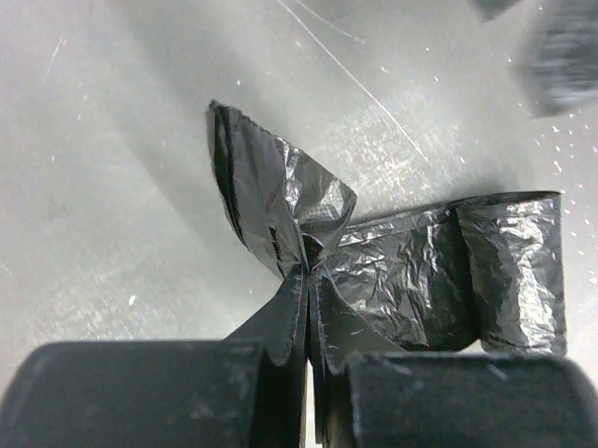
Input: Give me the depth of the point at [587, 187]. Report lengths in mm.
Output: 241 mm
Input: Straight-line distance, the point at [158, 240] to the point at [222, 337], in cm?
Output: 6.2 cm
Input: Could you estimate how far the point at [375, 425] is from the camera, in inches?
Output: 1.2 in
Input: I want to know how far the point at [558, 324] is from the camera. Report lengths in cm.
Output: 19.8 cm
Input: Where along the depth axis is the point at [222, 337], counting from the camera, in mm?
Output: 214 mm
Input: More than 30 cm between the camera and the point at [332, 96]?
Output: no
